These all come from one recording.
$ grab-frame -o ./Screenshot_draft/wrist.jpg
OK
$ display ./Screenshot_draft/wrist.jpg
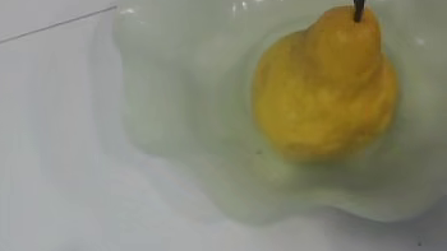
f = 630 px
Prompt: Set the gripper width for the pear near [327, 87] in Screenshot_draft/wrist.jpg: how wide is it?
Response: 72 millimeters

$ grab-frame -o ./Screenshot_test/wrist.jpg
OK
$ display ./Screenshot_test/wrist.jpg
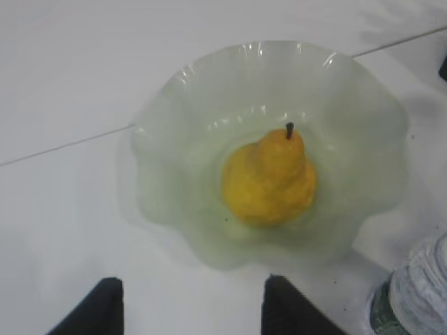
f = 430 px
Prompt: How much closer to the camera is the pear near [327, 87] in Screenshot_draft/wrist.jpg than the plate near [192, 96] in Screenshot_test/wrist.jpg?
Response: 101 millimeters

